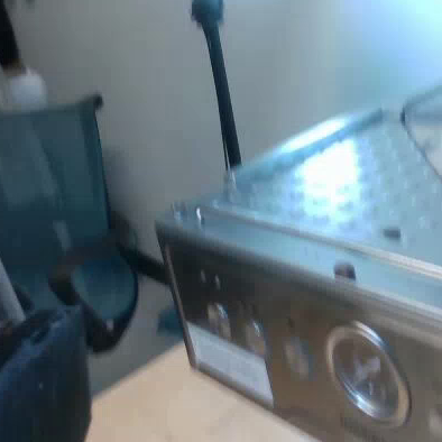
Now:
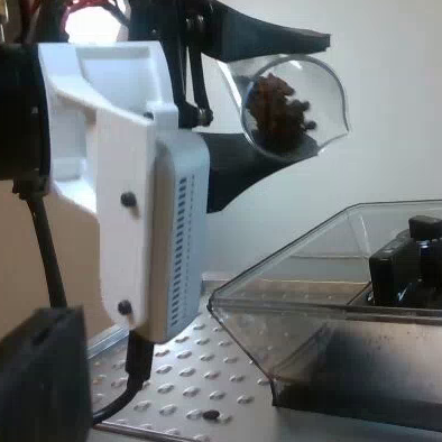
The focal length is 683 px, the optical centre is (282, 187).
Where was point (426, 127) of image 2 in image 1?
out of view
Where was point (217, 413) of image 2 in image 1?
[398, 232]
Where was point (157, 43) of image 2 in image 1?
out of view
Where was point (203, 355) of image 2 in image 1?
[382, 180]
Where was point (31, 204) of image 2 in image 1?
[208, 39]
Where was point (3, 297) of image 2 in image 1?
[180, 131]
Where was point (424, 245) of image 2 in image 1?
out of view
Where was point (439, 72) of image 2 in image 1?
out of view
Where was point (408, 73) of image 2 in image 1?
out of view
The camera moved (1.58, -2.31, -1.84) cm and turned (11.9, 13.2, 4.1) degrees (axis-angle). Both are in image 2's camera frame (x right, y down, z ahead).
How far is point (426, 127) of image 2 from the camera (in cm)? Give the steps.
Match in image 1: out of view, so can't triangulate
Estimated depth ~ 111.0 cm
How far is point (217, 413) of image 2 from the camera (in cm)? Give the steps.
Match in image 1: (398, 232)
Lens distortion: small
With the camera's turn undone = (398, 232) rotated by (-11.9, -13.2, -4.1) degrees = (249, 374)
Shift in y = 374 - 413 = -39 px
Pixels from centre = 374 - 187 = 187 px
Depth = (focal length * move down - pixels from centre * move ahead) / shift = (683 * (-2.31) - 187 * (-1.84)) / (-39) = (-1577.73 - (-344.08)) / (-39) = -1233.65 / (-39) = 31.6 cm
